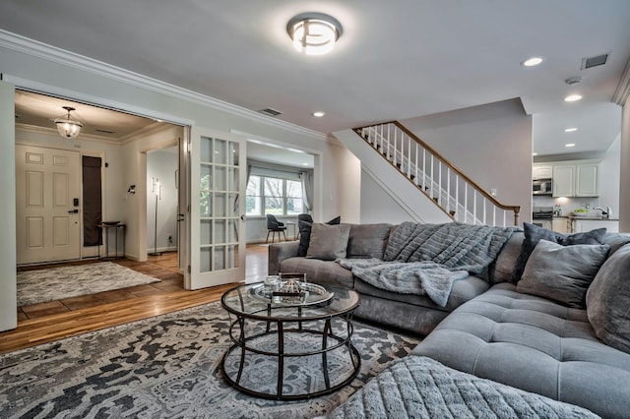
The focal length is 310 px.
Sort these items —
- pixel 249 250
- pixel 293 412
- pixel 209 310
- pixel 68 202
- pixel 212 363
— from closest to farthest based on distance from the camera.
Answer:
pixel 293 412 → pixel 212 363 → pixel 209 310 → pixel 68 202 → pixel 249 250

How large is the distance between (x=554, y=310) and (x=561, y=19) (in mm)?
2050

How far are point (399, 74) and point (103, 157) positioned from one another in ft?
19.4

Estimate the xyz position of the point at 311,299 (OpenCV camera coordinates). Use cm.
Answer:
(-2, 56, 194)

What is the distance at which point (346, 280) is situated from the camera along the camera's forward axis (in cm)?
282

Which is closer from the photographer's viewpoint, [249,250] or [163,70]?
[163,70]

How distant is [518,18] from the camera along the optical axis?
226 cm

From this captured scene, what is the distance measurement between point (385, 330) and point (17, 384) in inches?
93.2

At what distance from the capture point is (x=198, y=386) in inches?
68.6

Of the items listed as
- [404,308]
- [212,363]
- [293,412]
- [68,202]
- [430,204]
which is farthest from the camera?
[68,202]

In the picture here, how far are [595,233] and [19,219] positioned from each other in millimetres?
7650

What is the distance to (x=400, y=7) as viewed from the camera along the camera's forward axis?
2.14 m

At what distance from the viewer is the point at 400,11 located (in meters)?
2.18

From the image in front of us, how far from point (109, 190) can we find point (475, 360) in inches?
278

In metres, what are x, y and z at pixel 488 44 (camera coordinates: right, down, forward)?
(1.45, -1.37, 2.62)

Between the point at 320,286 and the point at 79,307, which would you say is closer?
the point at 320,286

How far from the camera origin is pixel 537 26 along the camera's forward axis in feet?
7.71

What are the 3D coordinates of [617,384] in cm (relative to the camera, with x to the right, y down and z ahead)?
(97, 56, 101)

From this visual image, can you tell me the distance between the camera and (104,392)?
167 centimetres

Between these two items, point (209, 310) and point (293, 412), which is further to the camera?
point (209, 310)

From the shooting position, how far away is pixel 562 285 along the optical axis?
1875 millimetres

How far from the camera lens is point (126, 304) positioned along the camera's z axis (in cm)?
330

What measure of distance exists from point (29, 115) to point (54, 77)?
2.82 meters
